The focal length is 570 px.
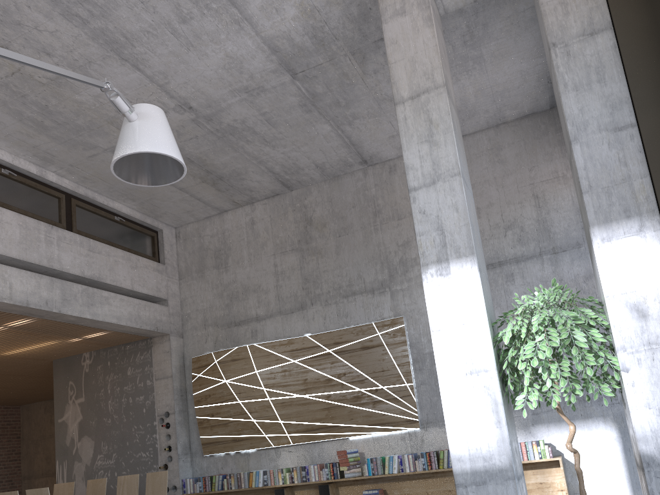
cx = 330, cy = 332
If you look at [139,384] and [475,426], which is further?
[139,384]

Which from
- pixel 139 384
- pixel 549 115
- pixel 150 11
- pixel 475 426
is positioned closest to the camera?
pixel 475 426

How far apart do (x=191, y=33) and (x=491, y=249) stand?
4.33 meters

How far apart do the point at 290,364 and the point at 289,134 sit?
10.3 feet

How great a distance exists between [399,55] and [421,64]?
21 centimetres

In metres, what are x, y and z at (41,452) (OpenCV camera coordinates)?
(-7.42, 3.07, 14.54)

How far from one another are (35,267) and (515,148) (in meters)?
6.27

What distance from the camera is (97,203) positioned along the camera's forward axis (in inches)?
316

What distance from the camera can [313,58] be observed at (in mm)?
5775

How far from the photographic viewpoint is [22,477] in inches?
578

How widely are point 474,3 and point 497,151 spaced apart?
2440mm

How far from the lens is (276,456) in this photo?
821 centimetres

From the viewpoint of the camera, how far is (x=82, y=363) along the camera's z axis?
31.3 ft

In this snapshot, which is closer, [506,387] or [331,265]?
[506,387]

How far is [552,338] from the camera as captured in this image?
11.8 ft

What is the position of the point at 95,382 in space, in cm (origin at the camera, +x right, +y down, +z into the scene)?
(-389, 83, 936)

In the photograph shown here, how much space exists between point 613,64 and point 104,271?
653 cm

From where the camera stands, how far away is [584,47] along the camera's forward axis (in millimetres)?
3867

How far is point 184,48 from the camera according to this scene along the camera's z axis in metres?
5.42

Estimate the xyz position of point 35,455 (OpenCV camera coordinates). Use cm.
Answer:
(-760, 317, 1460)

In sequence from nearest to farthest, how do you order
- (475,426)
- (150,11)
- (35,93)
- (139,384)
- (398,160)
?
(475,426)
(150,11)
(35,93)
(398,160)
(139,384)

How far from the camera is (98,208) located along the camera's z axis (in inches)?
319

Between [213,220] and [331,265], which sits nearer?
[331,265]
